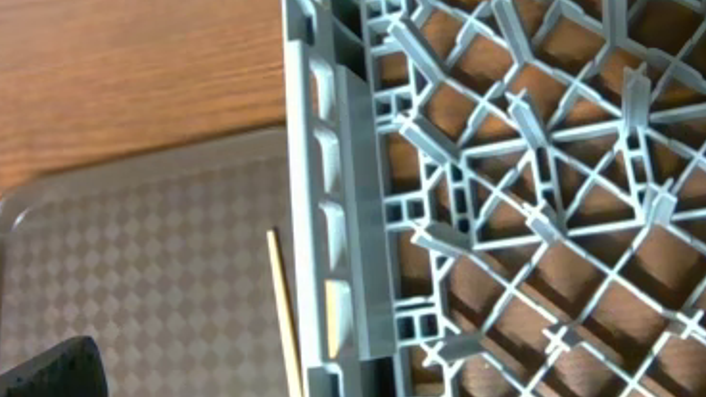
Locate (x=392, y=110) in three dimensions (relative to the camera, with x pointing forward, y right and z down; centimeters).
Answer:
(37.9, 2.5, -5.4)

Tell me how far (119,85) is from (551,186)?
1.109 feet

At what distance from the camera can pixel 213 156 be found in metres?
0.442

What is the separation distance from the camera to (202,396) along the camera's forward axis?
41.3 cm

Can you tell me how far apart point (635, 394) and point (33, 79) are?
0.502 m

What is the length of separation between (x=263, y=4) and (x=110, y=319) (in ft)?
0.801

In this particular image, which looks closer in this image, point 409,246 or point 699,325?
point 699,325

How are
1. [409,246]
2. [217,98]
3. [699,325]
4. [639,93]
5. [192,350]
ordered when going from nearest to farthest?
[639,93], [699,325], [409,246], [192,350], [217,98]

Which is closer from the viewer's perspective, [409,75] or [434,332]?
[434,332]

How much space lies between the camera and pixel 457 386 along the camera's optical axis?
0.347 m

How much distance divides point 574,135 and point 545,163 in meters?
0.023

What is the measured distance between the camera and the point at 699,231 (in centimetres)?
30.4

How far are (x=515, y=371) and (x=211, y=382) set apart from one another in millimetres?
193

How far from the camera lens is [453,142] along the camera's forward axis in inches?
14.46

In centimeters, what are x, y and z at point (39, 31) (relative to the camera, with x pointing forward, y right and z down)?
(54.0, -25.8, -14.0)

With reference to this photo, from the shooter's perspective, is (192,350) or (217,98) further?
(217,98)

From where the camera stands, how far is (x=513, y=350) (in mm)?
338

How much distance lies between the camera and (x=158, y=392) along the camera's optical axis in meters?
0.427

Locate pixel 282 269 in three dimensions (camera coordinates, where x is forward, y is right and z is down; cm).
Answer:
(40.4, -4.2, 4.4)

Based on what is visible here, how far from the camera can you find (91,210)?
479 millimetres

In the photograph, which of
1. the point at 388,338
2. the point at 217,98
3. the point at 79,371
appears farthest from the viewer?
the point at 217,98

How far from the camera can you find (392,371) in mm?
350

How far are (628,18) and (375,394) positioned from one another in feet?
0.816
